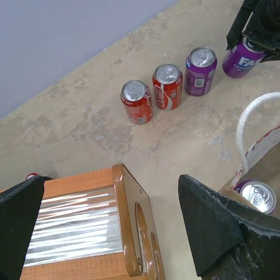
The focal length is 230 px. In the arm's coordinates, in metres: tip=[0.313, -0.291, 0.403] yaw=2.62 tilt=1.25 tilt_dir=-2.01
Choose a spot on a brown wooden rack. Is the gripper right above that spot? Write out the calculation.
Brown wooden rack: pixel (79, 181)
Going straight down, the gripper lands at: (134, 201)
Gap right in the image: about -0.059 m
Gap up in the image: about 0.022 m
Image right, in the arm's axes = (cos(yaw), sin(yaw)) = (cos(2.62), sin(2.62)) = (-0.867, 0.498)
Image up, in the arm's axes = (-sin(yaw), cos(yaw)) = (-0.498, -0.867)
Move = gap right * image right + gap up * image up = -0.059 * (-0.867, 0.498) + 0.022 * (-0.498, -0.867) = (0.040, -0.048) m
Goal = tip + move = (0.313, -0.291) + (0.040, -0.048) = (0.353, -0.339) m
Distance to move = sqrt(0.040^2 + (-0.048)^2) = 0.062 m
Lined up (within 0.02 m)? 0.062 >= 0.02, so no
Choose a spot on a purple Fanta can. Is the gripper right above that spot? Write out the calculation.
Purple Fanta can: pixel (240, 58)
Going straight down, the gripper lands at: (134, 201)
Gap right in the image: about 0.196 m
Gap up in the image: about 0.296 m
Image right, in the arm's axes = (cos(yaw), sin(yaw)) = (cos(2.62), sin(2.62)) = (-0.867, 0.498)
Image up, in the arm's axes = (-sin(yaw), cos(yaw)) = (-0.498, -0.867)
Move = gap right * image right + gap up * image up = 0.196 * (-0.867, 0.498) + 0.296 * (-0.498, -0.867) = (-0.317, -0.159) m
Goal = tip + move = (0.313, -0.291) + (-0.317, -0.159) = (-0.004, -0.450) m
Distance to move = sqrt((-0.317)^2 + (-0.159)^2) = 0.355 m
Lined up (within 0.02 m)? 0.355 >= 0.02, so no
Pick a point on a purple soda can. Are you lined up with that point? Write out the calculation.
Purple soda can: pixel (201, 70)
Going straight down, the gripper lands at: (134, 201)
Gap right in the image: about 0.120 m
Gap up in the image: about 0.288 m
Image right, in the arm's axes = (cos(yaw), sin(yaw)) = (cos(2.62), sin(2.62)) = (-0.867, 0.498)
Image up, in the arm's axes = (-sin(yaw), cos(yaw)) = (-0.498, -0.867)
Move = gap right * image right + gap up * image up = 0.120 * (-0.867, 0.498) + 0.288 * (-0.498, -0.867) = (-0.247, -0.190) m
Goal = tip + move = (0.313, -0.291) + (-0.247, -0.190) = (0.066, -0.481) m
Distance to move = sqrt((-0.247)^2 + (-0.190)^2) = 0.312 m
Lined up (within 0.02 m)? 0.312 >= 0.02, so no
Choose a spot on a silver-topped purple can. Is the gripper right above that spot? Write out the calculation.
Silver-topped purple can: pixel (257, 195)
Going straight down, the gripper lands at: (134, 201)
Gap right in the image: about 0.175 m
Gap up in the image: about 0.028 m
Image right, in the arm's axes = (cos(yaw), sin(yaw)) = (cos(2.62), sin(2.62)) = (-0.867, 0.498)
Image up, in the arm's axes = (-sin(yaw), cos(yaw)) = (-0.498, -0.867)
Move = gap right * image right + gap up * image up = 0.175 * (-0.867, 0.498) + 0.028 * (-0.498, -0.867) = (-0.166, 0.063) m
Goal = tip + move = (0.313, -0.291) + (-0.166, 0.063) = (0.147, -0.228) m
Distance to move = sqrt((-0.166)^2 + 0.063^2) = 0.178 m
Lined up (within 0.02 m)? 0.178 >= 0.02, so no
